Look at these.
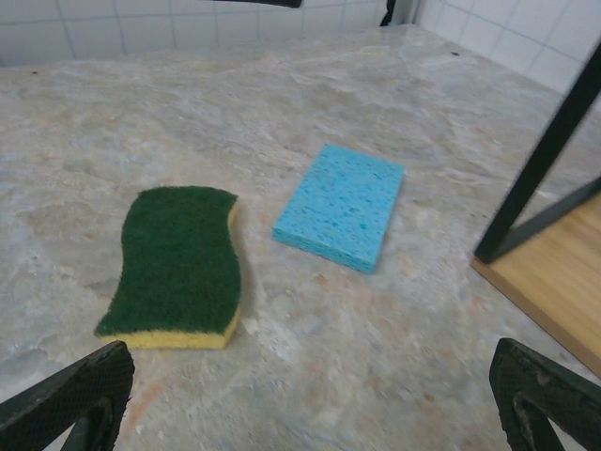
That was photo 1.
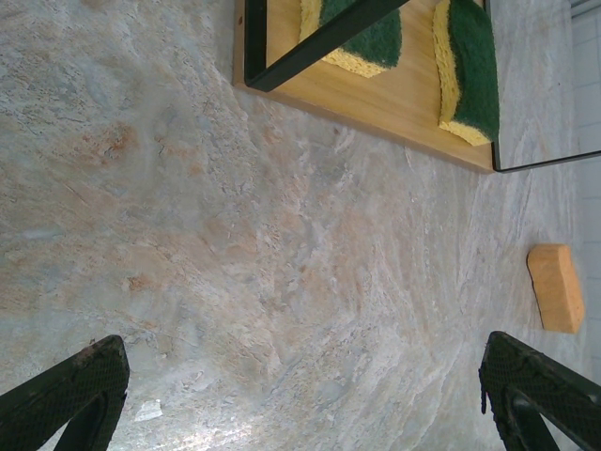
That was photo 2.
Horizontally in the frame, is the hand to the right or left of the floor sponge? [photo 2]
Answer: left
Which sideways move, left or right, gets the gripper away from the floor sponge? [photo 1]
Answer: right
